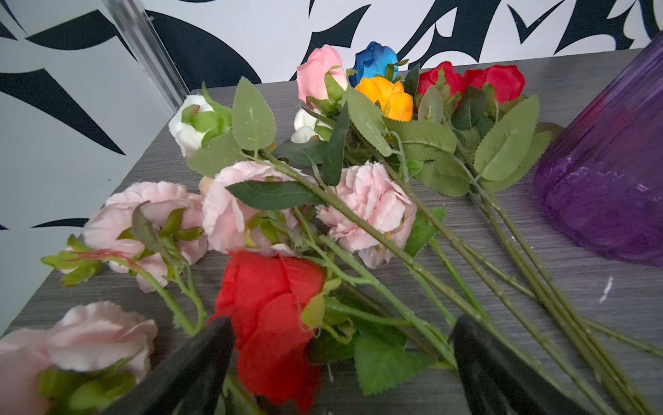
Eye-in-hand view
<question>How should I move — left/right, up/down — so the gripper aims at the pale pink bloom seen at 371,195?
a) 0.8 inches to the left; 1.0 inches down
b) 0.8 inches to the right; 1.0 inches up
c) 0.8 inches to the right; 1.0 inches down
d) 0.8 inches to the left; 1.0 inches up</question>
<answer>b) 0.8 inches to the right; 1.0 inches up</answer>
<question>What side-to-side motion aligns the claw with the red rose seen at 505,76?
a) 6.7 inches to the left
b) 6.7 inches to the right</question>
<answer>b) 6.7 inches to the right</answer>
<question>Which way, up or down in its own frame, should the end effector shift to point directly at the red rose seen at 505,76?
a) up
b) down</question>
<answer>a) up</answer>
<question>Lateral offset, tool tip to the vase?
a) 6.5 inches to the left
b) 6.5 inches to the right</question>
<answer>b) 6.5 inches to the right</answer>
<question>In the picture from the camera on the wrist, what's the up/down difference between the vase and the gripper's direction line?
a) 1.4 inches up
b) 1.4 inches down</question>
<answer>a) 1.4 inches up</answer>
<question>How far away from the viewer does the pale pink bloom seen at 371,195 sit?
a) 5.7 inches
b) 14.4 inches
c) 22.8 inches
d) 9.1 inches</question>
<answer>a) 5.7 inches</answer>
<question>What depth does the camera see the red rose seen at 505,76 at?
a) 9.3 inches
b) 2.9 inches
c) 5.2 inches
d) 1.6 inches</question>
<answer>a) 9.3 inches</answer>
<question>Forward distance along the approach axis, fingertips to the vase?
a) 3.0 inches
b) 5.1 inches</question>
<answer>a) 3.0 inches</answer>
